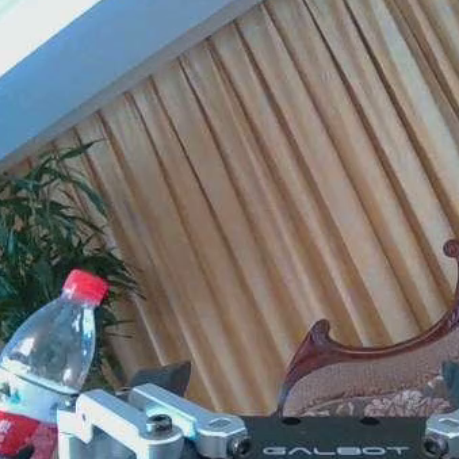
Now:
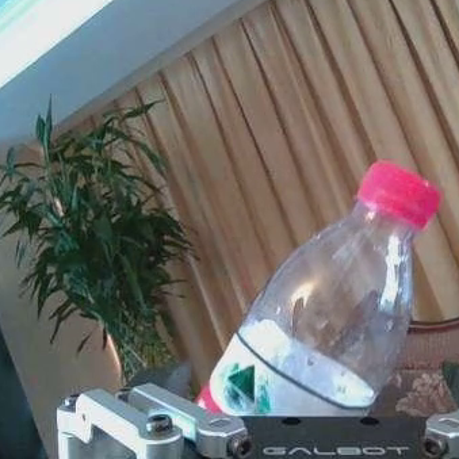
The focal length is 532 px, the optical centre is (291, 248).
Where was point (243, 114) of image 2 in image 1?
[184, 150]
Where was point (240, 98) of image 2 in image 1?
[180, 134]
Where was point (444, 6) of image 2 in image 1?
[374, 42]
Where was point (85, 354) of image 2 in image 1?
hidden
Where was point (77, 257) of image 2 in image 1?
[16, 303]
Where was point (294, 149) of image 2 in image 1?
[237, 183]
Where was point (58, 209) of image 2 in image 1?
out of view
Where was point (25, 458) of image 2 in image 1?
out of view
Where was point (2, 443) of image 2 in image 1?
out of view
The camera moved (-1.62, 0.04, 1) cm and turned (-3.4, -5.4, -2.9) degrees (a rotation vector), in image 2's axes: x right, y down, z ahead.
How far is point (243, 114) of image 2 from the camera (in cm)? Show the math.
Same point in image 1: (184, 150)
Lens distortion: small
Corrected for the turn = (184, 150) rotated by (3.4, 5.4, 2.9) degrees = (240, 115)
Disparity in x = 240 - 243 = -3 px, too small to triangulate
Estimated depth ≈ 267.5 cm
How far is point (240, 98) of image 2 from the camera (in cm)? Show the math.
Same point in image 1: (180, 134)
Lens distortion: small
Corrected for the turn = (180, 134) rotated by (3.4, 5.4, 2.9) degrees = (237, 98)
Disparity in x = 237 - 240 = -3 px, too small to triangulate
Estimated depth ≈ 267.3 cm
